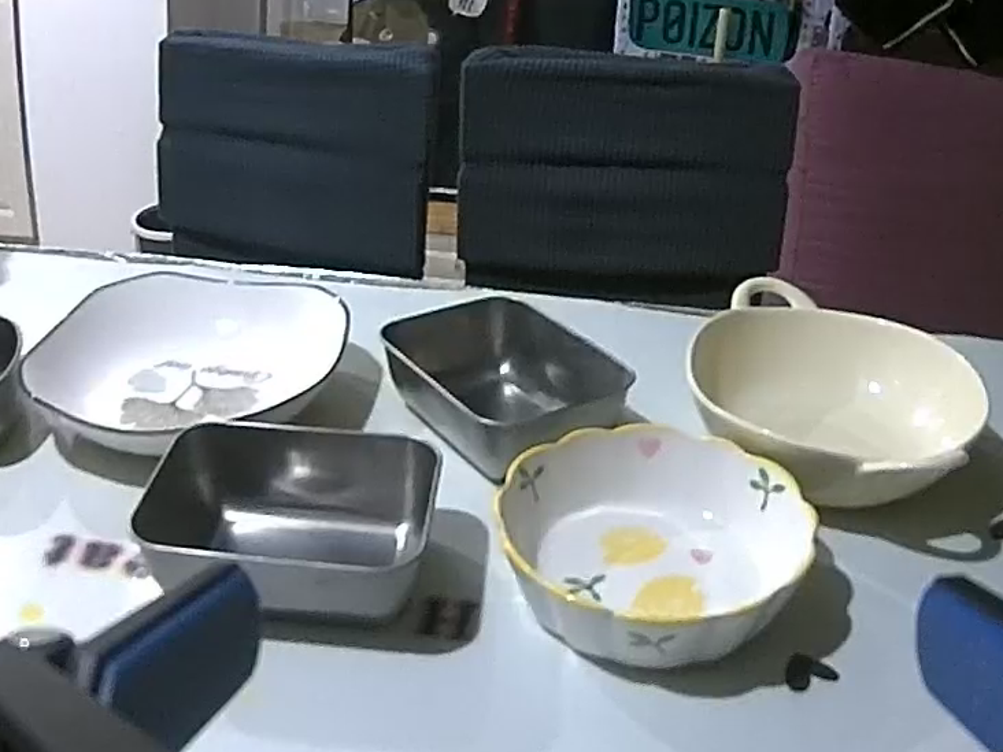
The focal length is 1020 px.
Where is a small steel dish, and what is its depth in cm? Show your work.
Pixel: (496, 376)
Endpoints: (418, 415), (579, 335)
Size in pixels = sqrt((579 - 418)^2 + (415 - 335)^2) = 180 px
True size: about 10.9 cm
Distance from the camera = focal length * true size / size in pixels = 1020 * 10.9 / 180 = 61.8 cm
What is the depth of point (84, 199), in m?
2.294
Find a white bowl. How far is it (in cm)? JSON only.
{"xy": [657, 549], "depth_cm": 49.0}
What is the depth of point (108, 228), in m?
2.325
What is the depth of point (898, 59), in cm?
183.7
